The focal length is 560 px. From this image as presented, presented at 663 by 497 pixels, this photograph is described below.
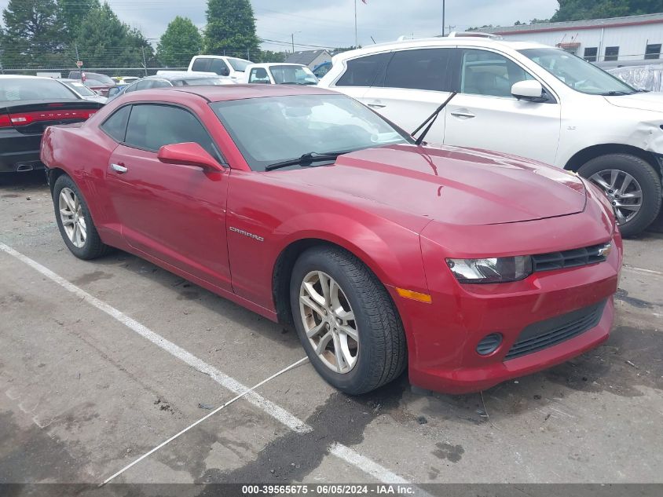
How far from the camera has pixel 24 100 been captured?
25.2ft

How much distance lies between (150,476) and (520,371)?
167cm

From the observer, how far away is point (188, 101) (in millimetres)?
3757

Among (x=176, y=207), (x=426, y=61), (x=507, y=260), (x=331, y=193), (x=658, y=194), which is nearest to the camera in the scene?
(x=507, y=260)

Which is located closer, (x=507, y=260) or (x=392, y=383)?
(x=507, y=260)

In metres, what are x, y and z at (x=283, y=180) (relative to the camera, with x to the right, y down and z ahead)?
(-0.26, -0.37, 3.06)

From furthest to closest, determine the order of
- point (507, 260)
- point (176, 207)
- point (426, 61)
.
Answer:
point (426, 61) > point (176, 207) > point (507, 260)

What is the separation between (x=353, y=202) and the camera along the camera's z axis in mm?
2693

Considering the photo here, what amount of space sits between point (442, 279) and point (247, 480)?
116 cm

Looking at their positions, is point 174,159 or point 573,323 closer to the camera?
point 573,323

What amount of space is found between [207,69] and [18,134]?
13.9m

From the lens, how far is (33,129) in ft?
24.0

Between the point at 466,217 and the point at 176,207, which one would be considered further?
the point at 176,207

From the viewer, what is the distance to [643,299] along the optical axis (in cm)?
385

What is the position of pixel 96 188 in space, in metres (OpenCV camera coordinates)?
(-1.86, -0.48, 4.42)

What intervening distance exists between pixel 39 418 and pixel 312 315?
4.76 feet

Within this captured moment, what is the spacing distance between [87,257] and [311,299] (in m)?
2.90

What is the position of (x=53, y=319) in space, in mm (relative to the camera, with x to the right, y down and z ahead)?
(-1941, 493, 3890)

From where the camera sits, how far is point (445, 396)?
2.85m

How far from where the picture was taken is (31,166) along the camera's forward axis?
743 cm

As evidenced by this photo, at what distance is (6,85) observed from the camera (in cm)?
793

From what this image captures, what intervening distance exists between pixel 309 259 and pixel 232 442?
94cm

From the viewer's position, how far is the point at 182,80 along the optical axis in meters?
13.8
